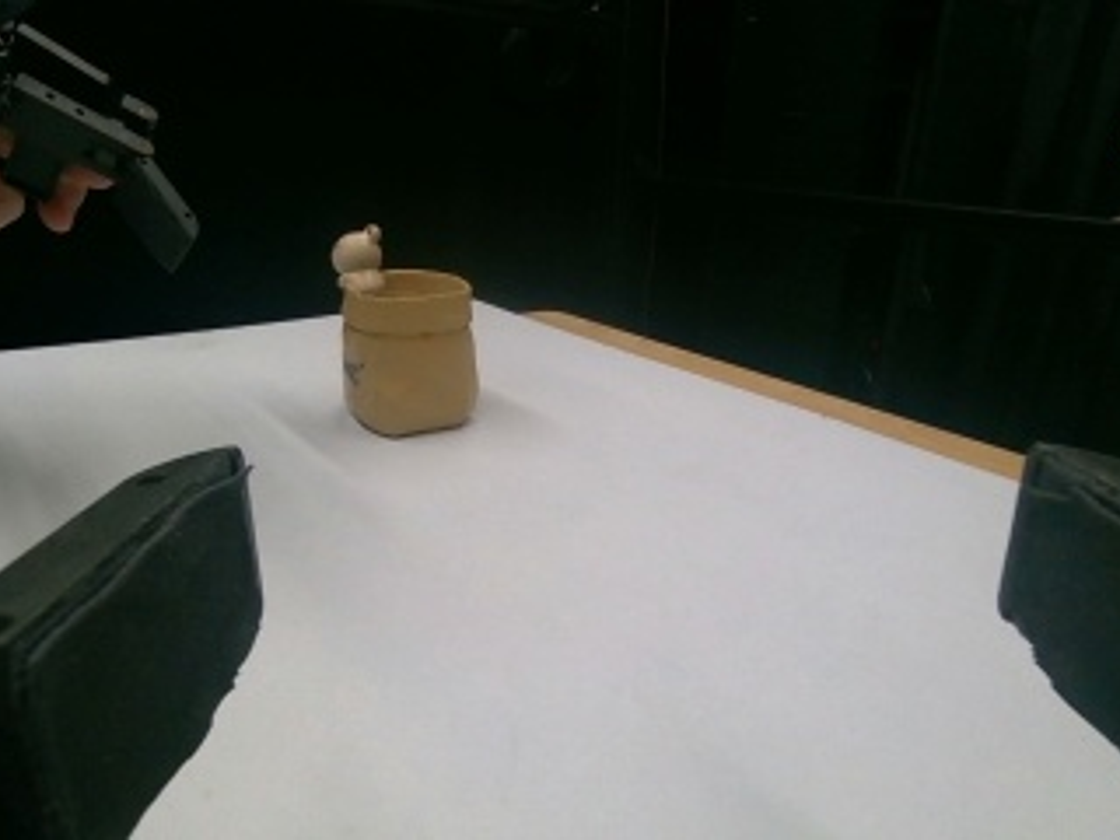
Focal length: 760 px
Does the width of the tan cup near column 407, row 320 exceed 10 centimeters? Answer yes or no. No
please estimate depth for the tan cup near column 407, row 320 Looks like 388 millimeters.
